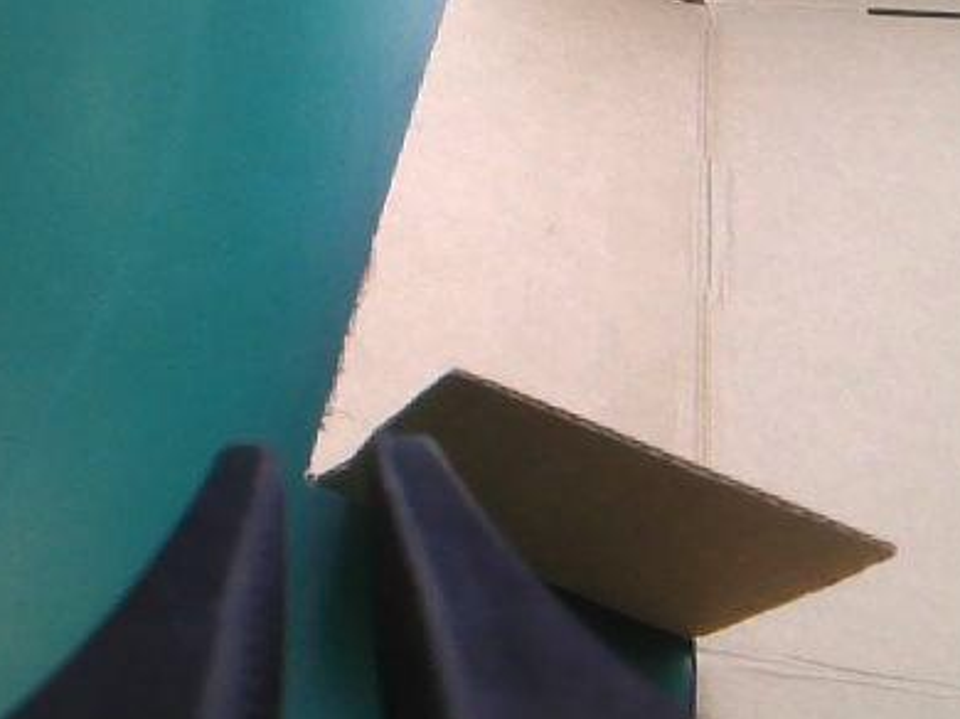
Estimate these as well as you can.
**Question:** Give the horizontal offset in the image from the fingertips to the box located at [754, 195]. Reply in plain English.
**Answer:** 0.140 m right, approximately.

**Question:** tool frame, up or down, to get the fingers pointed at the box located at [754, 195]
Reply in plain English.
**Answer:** Move the gripper down.

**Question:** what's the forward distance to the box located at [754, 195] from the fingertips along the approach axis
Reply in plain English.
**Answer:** Looks like 0.262 m.

